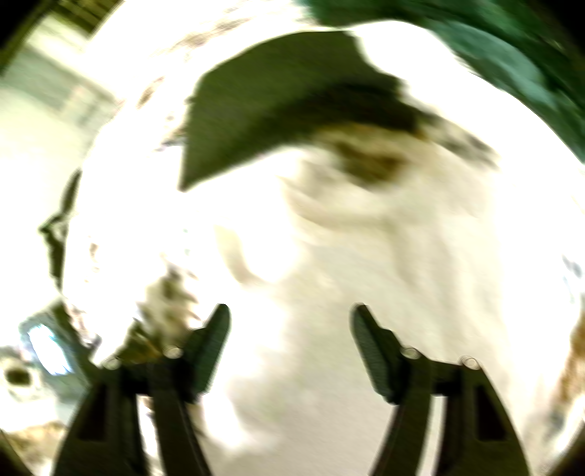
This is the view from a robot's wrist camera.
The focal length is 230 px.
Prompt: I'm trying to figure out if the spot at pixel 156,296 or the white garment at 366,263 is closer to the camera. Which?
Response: The white garment at 366,263.

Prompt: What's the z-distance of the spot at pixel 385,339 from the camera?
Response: 7.8 cm.

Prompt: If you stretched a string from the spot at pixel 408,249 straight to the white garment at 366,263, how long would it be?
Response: 2.9 cm.

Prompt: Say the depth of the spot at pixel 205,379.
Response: 7.1 cm.

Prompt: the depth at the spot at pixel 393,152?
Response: 14.1 cm.

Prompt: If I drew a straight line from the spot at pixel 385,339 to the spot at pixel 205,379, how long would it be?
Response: 7.1 cm.

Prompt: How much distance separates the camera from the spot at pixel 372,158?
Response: 14.6 cm.

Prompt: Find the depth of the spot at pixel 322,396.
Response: 12.7 cm.

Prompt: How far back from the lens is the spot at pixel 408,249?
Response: 12.8 cm.

